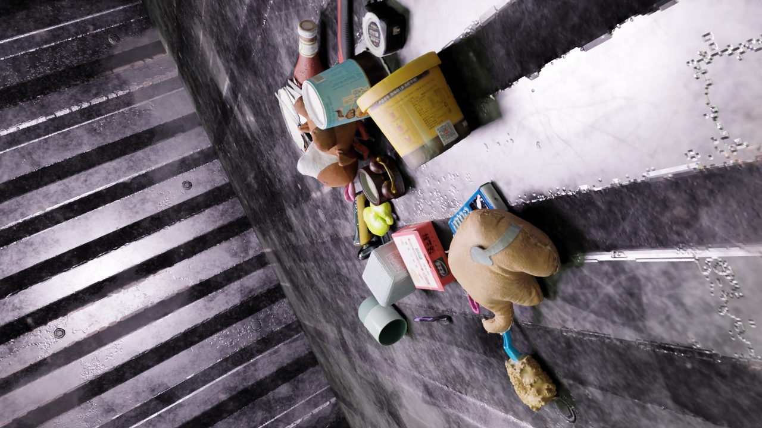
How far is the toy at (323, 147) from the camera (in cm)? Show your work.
Endpoints: (298, 97), (349, 186)
Real size: about 18.4 cm
Size in pixels = sqrt((349 - 298)^2 + (186 - 97)^2) = 103 px
Focal length: about 550 px
Depth = focal length * real size / size in pixels = 550 * 18.4 / 103 = 98.3 cm
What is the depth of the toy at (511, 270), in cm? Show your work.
Endpoints: (466, 216), (539, 304)
Real size: about 15.4 cm
Size in pixels = sqrt((539 - 466)^2 + (304 - 216)^2) = 114 px
Depth = focal length * real size / size in pixels = 550 * 15.4 / 114 = 74.3 cm
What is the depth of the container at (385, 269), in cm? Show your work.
Endpoints: (373, 250), (399, 300)
Real size: about 11.2 cm
Size in pixels = sqrt((399 - 373)^2 + (300 - 250)^2) = 56 px
Depth = focal length * real size / size in pixels = 550 * 11.2 / 56 = 110.0 cm
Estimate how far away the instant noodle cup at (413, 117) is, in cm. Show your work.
Endpoints: (359, 109), (438, 57)
Real size: about 12.3 cm
Size in pixels = sqrt((438 - 359)^2 + (109 - 57)^2) = 95 px
Depth = focal length * real size / size in pixels = 550 * 12.3 / 95 = 71.2 cm
